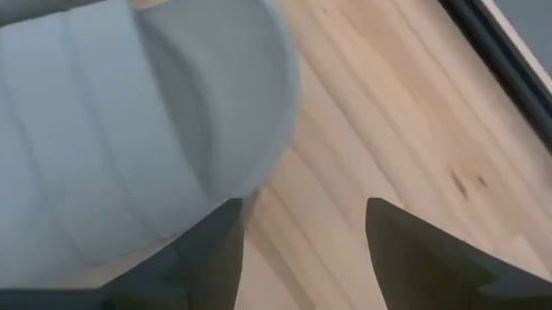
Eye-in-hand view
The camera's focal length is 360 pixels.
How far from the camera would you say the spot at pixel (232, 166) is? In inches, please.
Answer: 6.0 inches from the camera.
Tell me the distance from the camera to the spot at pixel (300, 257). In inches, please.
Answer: Approximately 12.4 inches.
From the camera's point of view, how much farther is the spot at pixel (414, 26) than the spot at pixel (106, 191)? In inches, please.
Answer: Just about 7.6 inches.
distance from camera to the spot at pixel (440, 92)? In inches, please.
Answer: 12.5 inches.
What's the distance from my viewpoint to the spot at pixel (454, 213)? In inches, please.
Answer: 12.3 inches from the camera.
